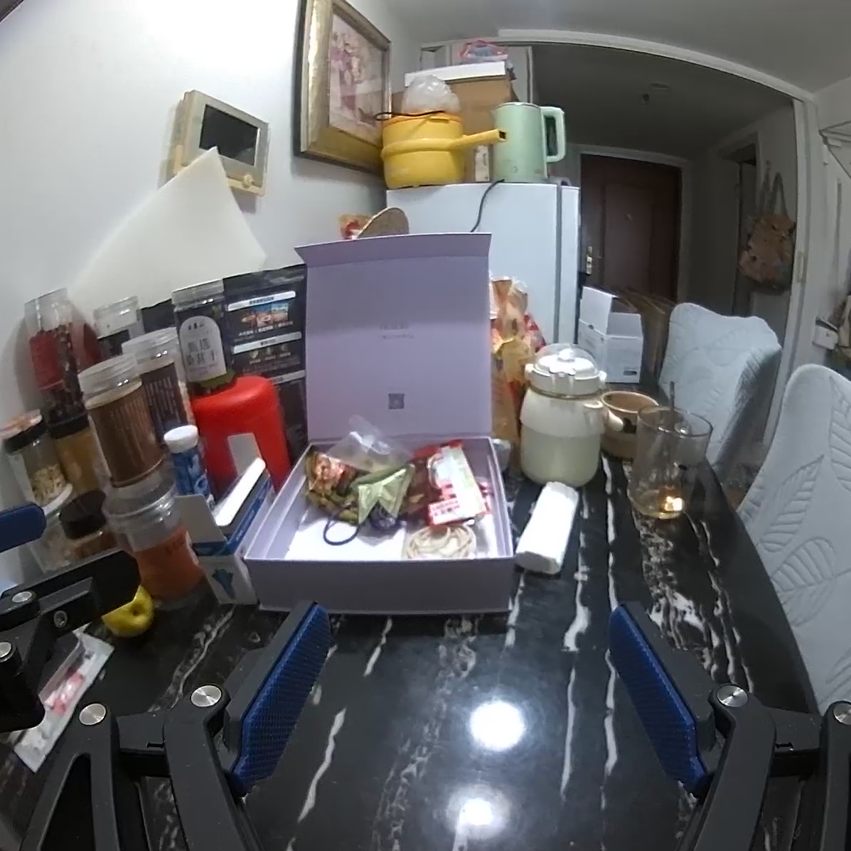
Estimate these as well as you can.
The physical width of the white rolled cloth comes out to 1.7 in.
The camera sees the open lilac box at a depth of 13.0 in.
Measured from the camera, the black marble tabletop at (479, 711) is 10.7 in away.
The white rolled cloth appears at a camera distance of 16.7 in.
